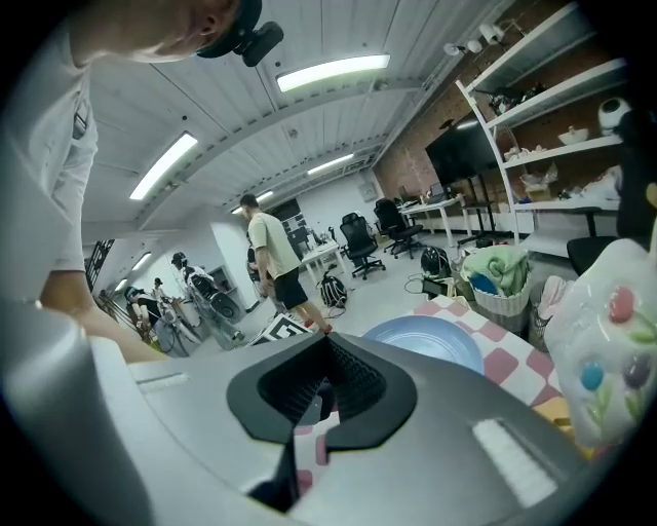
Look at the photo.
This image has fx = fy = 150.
**Question:** In three-dimensional space, how far apart are the spot at (225,195) and the blue plate @ (430,342), in feet? No need to be exact. (Use "missing" if it's out of view.)
**Answer:** 14 feet

**Question:** how far is the spot at (329,249) from the spot at (222,233) in real life
(Unit: feet) No need to be exact.
**Answer:** 9 feet

